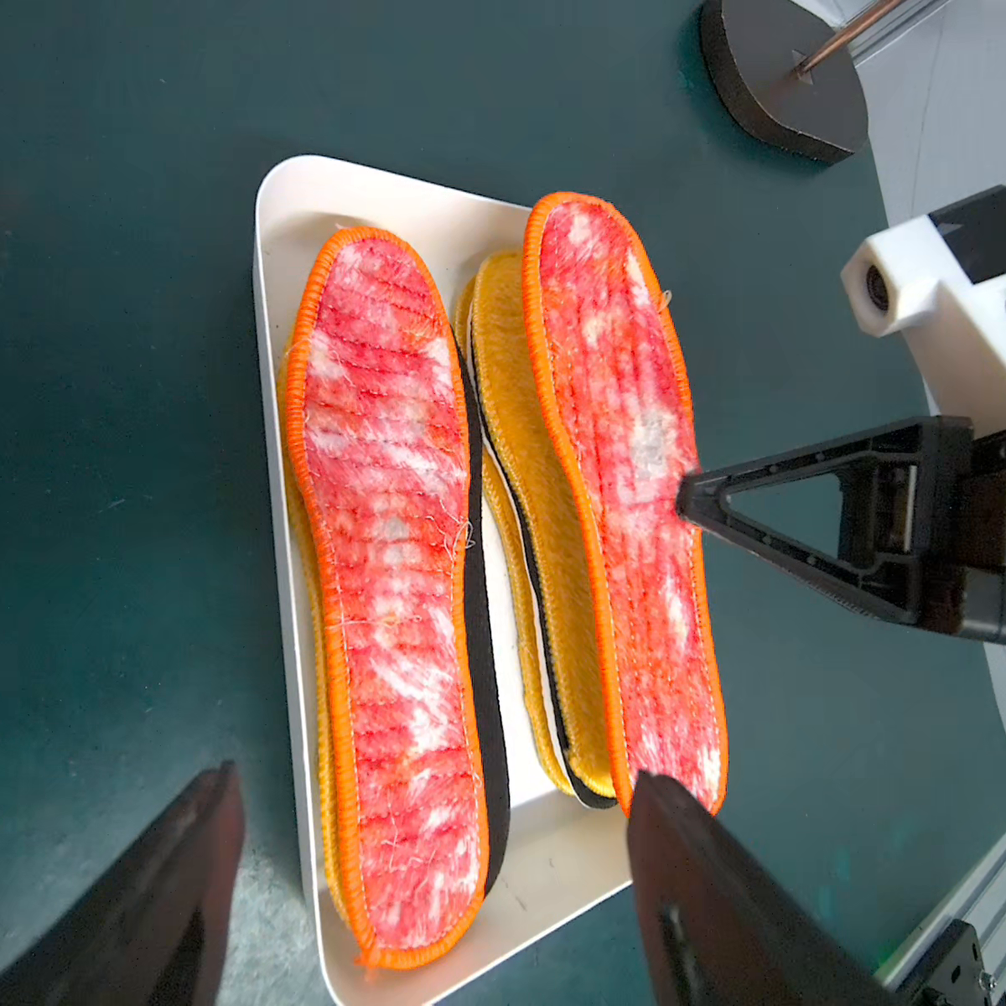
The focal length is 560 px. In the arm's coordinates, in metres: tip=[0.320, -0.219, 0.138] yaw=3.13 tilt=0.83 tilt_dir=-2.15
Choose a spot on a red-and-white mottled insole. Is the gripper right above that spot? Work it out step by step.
Red-and-white mottled insole: pixel (383, 396)
Going straight down, the gripper lands at: (265, 707)
Gap right in the picture ≈ 0.027 m
Gap up in the picture ≈ 0.102 m
Picture right, in the arm's axes = (cos(yaw), sin(yaw)) = (cos(3.13), sin(3.13)) = (-1.000, 0.012)
Picture up, in the arm's axes = (-sin(yaw), cos(yaw)) = (-0.012, -1.000)
Move = gap right × picture right + gap up × picture up = 0.027 × (-1.000, 0.012) + 0.102 × (-0.012, -1.000) = (-0.028, -0.102) m
Target = tip + move = (0.320, -0.219) + (-0.028, -0.102) = (0.292, -0.321) m
Distance to move = √((-0.028)² + (-0.102)²) = 0.106 m
Lined up (within 0.02 m)? 0.106 ≥ 0.02, so no
